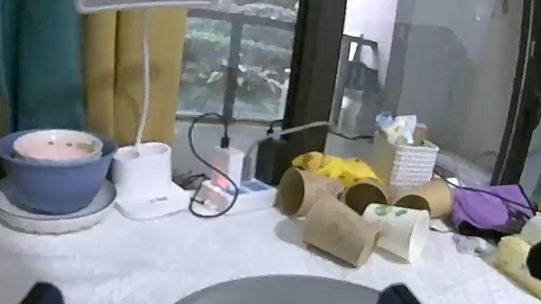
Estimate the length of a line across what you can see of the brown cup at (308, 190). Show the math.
Real span ≈ 6.6 cm
Edges: (302, 216), (314, 173)
Span in pixels = √((314 - 302)² + (216 - 173)²) = 45 px
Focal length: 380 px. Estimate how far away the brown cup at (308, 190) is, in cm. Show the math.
Depth = focal length × real span / span in pixels = 380 × 6.6 / 45 = 55.7 cm
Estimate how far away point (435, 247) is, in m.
0.498
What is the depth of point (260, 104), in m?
0.742
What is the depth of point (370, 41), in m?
0.730
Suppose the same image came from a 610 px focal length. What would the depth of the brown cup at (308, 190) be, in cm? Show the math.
Depth = focal length × real span / span in pixels = 610 × 6.6 / 45 = 89.5 cm
